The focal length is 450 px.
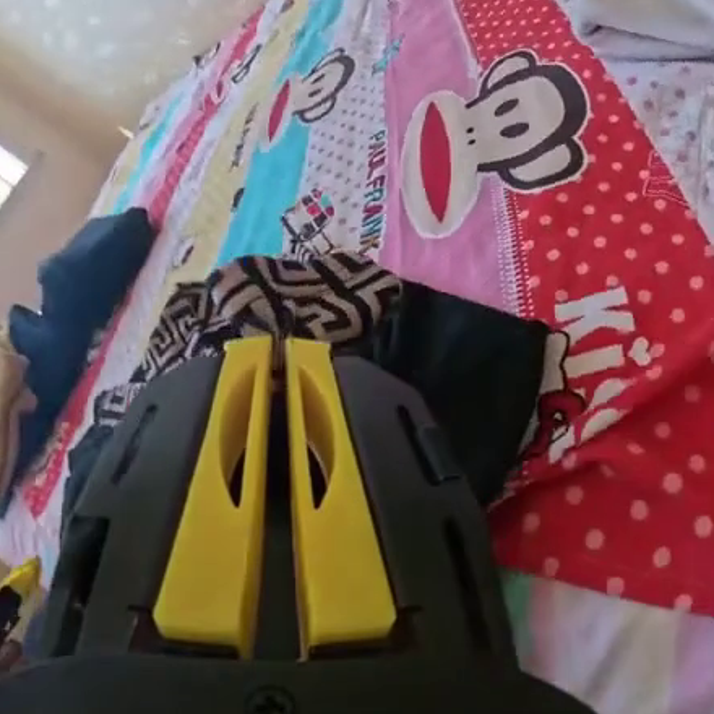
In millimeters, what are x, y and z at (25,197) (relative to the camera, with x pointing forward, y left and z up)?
(1441, 1304, 659)

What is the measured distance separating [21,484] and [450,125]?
755 mm

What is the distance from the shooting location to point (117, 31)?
129.1 centimetres

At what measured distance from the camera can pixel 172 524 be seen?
0.067m

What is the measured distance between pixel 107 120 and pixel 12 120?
16.97 inches

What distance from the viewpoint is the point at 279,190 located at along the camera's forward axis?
1.712 ft

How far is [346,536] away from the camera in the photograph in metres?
0.071

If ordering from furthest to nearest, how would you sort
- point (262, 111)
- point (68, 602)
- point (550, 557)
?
1. point (262, 111)
2. point (550, 557)
3. point (68, 602)

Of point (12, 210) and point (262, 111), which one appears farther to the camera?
point (12, 210)

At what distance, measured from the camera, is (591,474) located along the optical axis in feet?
0.593

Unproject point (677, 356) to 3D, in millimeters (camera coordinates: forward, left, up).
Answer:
(170, -136, 1)

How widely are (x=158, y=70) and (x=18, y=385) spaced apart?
4.927ft

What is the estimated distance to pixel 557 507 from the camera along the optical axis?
185mm

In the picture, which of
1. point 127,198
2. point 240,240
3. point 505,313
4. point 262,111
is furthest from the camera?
point 127,198

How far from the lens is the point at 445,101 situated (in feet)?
1.367

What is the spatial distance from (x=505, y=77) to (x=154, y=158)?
993 mm

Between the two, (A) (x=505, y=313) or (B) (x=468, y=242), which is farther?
(B) (x=468, y=242)

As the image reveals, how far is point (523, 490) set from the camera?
19.7 centimetres

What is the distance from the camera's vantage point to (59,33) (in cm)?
124.9

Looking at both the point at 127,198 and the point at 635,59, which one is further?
the point at 127,198

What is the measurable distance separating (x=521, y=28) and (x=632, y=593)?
496 millimetres

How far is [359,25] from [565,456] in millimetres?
763

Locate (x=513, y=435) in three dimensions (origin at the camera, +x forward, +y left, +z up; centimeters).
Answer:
(20.6, -7.3, -3.6)
